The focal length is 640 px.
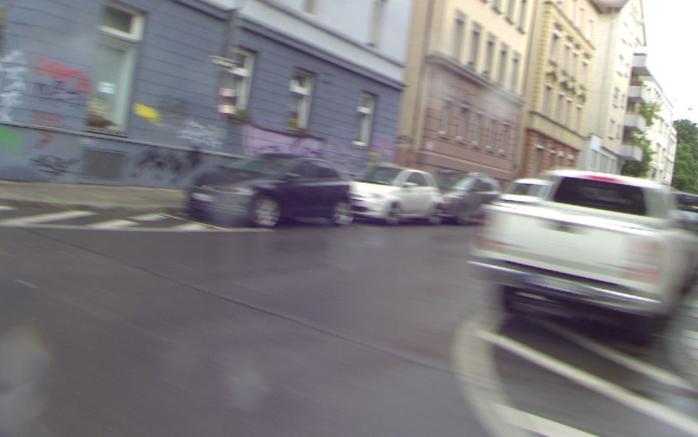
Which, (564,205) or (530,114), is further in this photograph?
(530,114)

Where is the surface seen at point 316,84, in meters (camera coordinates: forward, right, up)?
(19.95, -0.99, 4.04)

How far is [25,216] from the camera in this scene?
10386 millimetres

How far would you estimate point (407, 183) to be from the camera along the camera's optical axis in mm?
18036

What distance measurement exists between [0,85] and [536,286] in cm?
1091

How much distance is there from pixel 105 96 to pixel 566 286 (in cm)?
1184

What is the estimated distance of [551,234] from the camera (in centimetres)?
641

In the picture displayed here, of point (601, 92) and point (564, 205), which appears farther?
point (601, 92)

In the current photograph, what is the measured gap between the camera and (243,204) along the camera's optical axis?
39.5ft

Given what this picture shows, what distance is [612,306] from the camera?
612cm

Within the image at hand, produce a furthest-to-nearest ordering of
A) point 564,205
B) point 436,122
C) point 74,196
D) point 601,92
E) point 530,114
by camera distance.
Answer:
point 601,92 > point 530,114 > point 436,122 > point 74,196 > point 564,205

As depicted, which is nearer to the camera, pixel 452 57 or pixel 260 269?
pixel 260 269

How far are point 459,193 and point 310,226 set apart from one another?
274 inches

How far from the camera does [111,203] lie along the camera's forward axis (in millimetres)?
12133

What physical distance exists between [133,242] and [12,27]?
6.13 metres

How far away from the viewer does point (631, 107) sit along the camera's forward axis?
6116cm

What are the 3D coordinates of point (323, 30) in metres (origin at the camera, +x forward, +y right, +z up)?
(19.84, -0.80, 5.66)

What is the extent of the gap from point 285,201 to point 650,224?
23.9ft

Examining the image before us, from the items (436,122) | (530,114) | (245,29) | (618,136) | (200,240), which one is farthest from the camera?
(618,136)

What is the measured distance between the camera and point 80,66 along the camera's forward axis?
13.4 meters

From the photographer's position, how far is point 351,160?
22191 mm

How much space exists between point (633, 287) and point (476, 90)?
986 inches

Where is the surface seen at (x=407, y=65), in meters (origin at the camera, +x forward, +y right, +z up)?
(24.35, 2.27, 5.67)
